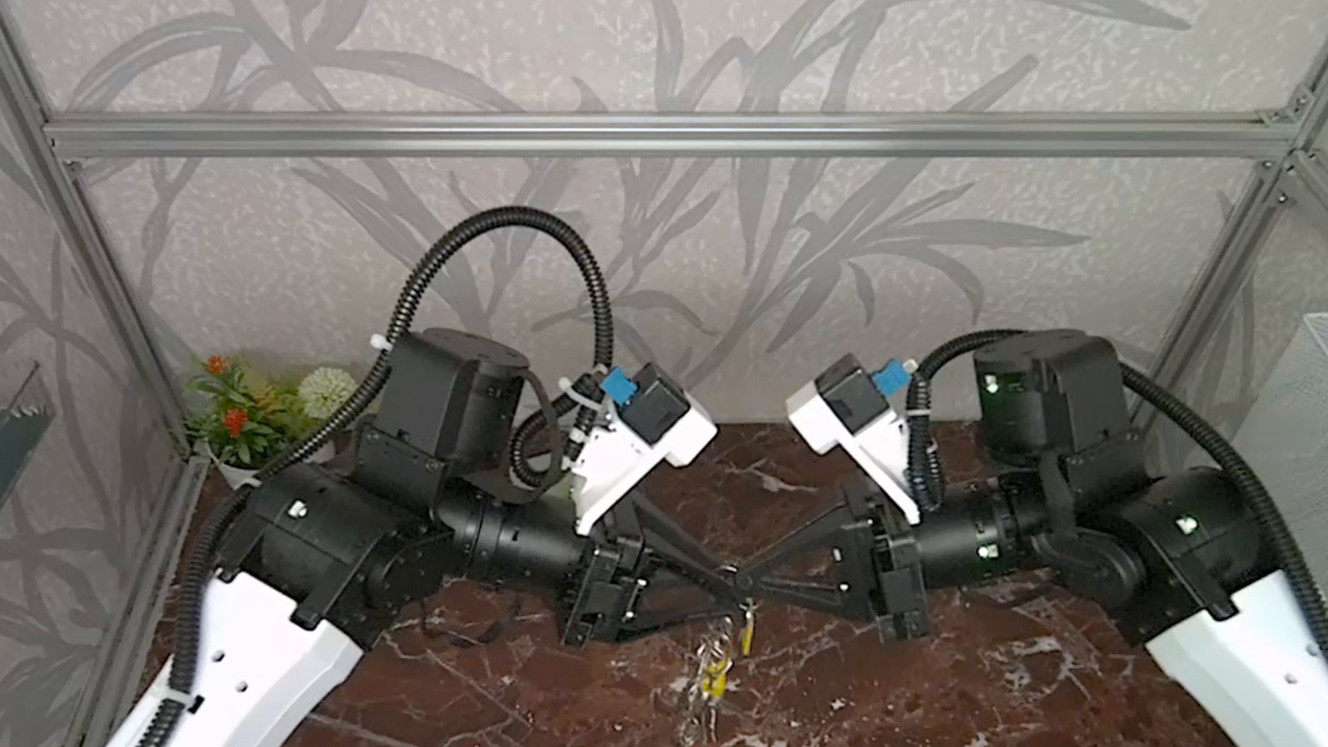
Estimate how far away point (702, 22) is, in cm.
90.2
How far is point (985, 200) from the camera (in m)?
1.045
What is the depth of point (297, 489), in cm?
47.0
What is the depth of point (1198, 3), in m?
0.894
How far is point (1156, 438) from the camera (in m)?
1.250
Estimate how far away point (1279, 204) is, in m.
0.994
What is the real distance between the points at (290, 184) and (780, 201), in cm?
50.1
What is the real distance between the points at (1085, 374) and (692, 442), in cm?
19.6
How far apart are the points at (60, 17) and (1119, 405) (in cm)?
92.1
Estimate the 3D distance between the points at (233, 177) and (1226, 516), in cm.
92.6
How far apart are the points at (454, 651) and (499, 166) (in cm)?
49.3
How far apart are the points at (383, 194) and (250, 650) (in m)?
0.710
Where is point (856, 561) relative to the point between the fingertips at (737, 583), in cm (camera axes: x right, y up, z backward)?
6.4, 1.4, 2.6
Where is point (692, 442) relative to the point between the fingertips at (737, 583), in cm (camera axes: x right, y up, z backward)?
-3.1, 7.8, 6.1
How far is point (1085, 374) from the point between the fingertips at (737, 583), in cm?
21.5
